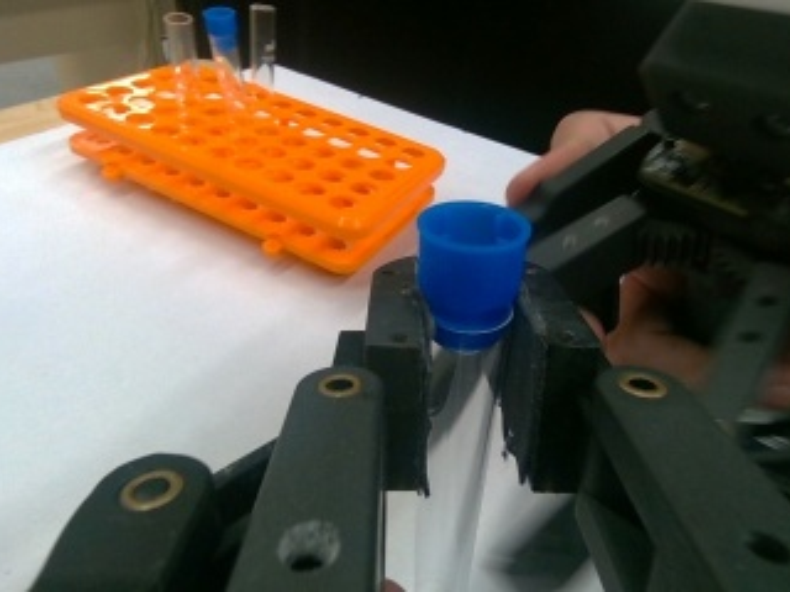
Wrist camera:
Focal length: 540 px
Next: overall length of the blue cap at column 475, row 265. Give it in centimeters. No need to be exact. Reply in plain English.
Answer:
I make the blue cap at column 475, row 265 about 3 cm.
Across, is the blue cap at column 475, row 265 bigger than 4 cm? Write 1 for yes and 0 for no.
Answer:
0
